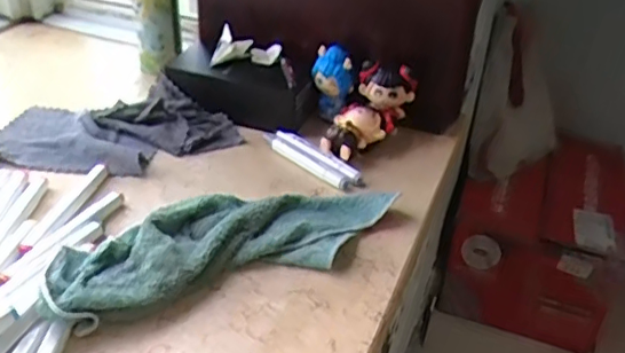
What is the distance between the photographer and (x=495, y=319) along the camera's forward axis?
4.327 feet

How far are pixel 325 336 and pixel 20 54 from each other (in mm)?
699

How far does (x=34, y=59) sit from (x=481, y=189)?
0.852 m

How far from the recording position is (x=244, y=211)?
622 mm

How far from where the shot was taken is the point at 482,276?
1294 mm

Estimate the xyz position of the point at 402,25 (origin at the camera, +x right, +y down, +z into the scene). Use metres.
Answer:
(0.143, -0.240, 1.015)

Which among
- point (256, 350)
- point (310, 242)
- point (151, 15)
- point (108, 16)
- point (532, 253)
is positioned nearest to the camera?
point (256, 350)

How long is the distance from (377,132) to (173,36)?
357 millimetres

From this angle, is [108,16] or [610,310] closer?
[108,16]

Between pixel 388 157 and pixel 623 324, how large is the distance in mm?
794

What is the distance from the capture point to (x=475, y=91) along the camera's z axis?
1254 millimetres

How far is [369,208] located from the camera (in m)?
0.676

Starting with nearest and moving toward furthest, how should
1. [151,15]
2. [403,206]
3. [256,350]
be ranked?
[256,350] < [403,206] < [151,15]

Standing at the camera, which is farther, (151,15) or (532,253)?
(532,253)

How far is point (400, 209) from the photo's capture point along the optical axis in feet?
2.257

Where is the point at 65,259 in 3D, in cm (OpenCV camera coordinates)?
(-21.7, 7.3, 56.1)

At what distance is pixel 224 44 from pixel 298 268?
14.34 inches

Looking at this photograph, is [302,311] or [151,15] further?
[151,15]

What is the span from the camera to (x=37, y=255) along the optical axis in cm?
57.6

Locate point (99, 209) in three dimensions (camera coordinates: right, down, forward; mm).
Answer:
(-212, 32, 634)

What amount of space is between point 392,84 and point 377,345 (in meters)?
0.370

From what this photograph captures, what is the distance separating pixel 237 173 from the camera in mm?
762

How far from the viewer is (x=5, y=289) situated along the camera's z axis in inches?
21.38
